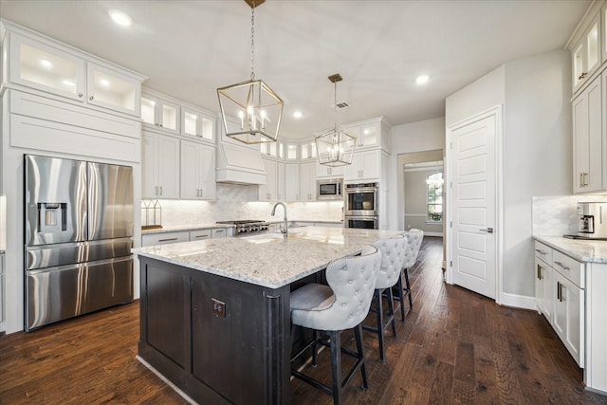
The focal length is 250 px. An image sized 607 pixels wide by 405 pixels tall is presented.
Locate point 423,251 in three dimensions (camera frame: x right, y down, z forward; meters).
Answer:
(3.24, 1.33, 6.75)

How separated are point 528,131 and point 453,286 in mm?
2310

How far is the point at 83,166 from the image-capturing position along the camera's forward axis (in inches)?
109

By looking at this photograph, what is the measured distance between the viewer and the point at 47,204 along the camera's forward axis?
8.36ft

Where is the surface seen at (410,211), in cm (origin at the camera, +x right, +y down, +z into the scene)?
(458, 37, 1074)

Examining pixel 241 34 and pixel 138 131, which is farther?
pixel 138 131

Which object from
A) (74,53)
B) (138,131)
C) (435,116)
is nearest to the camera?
(74,53)

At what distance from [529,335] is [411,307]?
1057 mm

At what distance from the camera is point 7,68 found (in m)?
2.37

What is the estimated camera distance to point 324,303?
150 centimetres

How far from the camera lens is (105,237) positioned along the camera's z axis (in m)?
2.95

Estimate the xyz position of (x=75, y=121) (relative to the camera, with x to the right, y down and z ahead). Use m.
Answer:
(-2.51, -0.89, 2.76)

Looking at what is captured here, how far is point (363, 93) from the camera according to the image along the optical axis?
379 centimetres

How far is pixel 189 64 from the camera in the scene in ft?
9.85

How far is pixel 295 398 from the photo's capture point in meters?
1.61

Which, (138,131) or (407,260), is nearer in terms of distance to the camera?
(407,260)

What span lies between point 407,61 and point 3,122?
4223 millimetres

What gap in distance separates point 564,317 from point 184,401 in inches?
117

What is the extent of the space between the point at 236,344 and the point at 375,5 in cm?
275

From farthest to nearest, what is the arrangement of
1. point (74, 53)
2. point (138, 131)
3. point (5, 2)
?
point (138, 131) → point (74, 53) → point (5, 2)

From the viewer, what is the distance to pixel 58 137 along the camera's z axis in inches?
104

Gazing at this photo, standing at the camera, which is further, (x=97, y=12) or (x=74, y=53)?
(x=74, y=53)

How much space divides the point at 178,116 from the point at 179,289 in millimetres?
3366
